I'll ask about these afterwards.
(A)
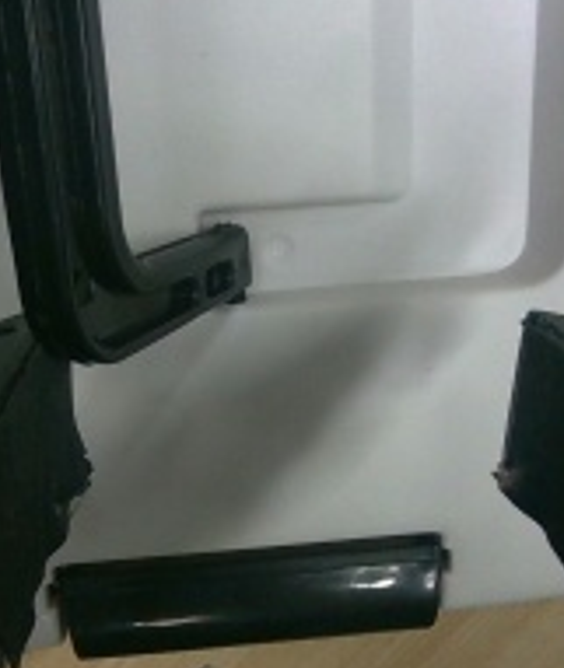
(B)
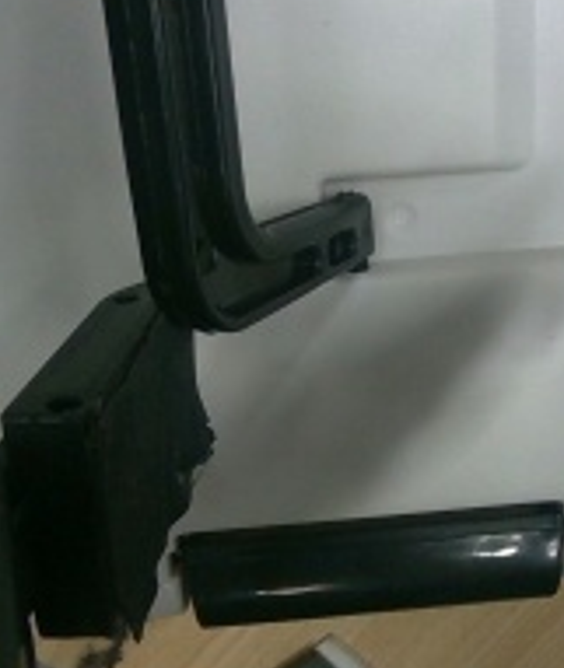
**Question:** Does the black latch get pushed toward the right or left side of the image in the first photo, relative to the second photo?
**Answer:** left

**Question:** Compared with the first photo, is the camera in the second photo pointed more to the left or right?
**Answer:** left

